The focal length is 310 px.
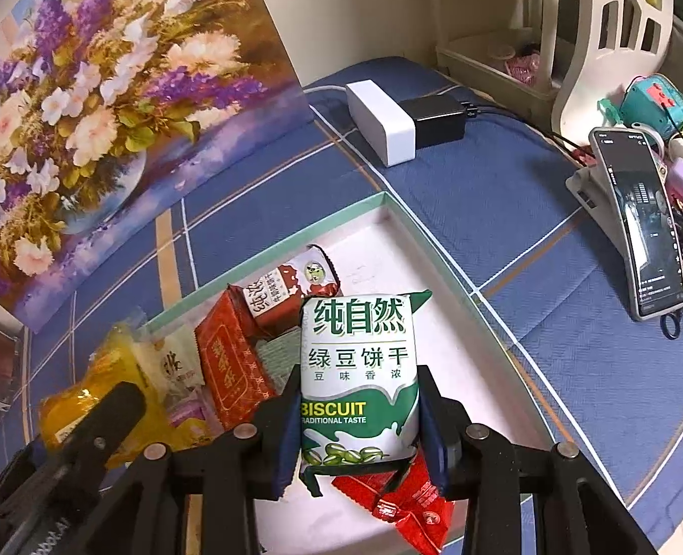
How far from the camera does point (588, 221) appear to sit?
21.1 cm

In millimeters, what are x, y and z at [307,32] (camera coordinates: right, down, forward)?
(-56, -364, 350)

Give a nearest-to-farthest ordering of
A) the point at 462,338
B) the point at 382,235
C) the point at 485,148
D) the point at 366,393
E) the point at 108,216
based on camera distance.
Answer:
the point at 366,393
the point at 462,338
the point at 382,235
the point at 485,148
the point at 108,216

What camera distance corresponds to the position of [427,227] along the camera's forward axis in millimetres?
246

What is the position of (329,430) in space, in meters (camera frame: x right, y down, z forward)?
(-0.004, 0.050, 0.093)

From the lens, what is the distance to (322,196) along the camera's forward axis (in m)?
0.290

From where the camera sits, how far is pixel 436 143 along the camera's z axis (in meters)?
0.287

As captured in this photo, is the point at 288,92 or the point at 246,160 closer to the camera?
the point at 288,92

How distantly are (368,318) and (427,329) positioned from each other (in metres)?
0.111

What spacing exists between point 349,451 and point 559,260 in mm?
219

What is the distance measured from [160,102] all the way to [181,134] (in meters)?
0.050

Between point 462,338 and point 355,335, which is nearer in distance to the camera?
point 355,335

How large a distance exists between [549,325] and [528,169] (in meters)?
0.161

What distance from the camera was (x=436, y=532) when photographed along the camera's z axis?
0.109m

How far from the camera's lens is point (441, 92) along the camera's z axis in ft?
1.102

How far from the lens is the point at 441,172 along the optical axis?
271 millimetres

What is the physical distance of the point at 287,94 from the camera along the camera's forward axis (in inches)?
12.62
